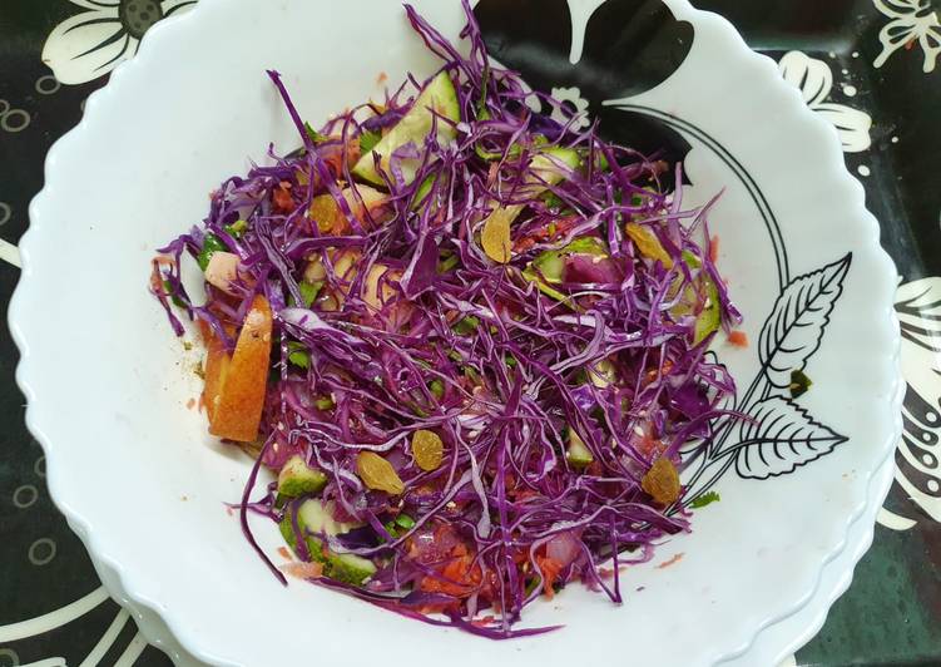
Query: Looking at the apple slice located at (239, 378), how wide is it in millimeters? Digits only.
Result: 15
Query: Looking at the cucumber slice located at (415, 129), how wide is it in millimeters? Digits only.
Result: 13
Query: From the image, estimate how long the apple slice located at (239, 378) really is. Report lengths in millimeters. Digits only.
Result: 34
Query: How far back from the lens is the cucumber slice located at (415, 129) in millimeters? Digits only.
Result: 264
